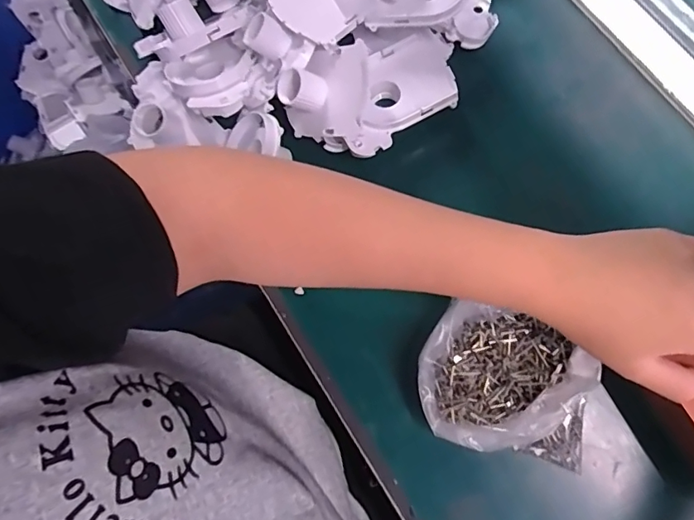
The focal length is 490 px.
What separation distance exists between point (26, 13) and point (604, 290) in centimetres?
80.7

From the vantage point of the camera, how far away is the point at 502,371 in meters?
0.32

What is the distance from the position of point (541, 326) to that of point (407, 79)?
21.0 centimetres

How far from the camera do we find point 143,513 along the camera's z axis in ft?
0.79

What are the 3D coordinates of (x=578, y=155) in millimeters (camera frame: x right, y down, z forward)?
(188, -85, 370)

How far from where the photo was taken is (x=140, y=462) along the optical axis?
0.805ft

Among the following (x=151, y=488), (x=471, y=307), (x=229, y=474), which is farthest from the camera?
(x=471, y=307)

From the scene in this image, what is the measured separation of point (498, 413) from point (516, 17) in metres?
0.31

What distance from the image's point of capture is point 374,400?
35.7 centimetres

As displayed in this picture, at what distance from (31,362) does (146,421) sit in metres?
0.06

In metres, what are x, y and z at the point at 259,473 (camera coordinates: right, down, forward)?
(-0.047, 0.121, 0.302)

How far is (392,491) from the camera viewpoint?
0.34 meters

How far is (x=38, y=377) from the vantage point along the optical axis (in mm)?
233

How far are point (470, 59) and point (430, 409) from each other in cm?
26.8

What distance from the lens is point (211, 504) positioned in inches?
10.60

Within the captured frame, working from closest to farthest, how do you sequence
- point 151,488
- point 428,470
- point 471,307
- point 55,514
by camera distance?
1. point 55,514
2. point 151,488
3. point 471,307
4. point 428,470

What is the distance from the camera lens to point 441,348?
1.056ft

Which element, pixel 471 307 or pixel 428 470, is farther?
pixel 428 470

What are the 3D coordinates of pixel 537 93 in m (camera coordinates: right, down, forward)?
(0.156, -0.136, 0.375)

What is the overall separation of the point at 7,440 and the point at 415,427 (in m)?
0.23

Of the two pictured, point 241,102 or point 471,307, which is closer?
point 471,307

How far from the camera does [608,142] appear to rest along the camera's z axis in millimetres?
369

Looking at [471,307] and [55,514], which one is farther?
[471,307]
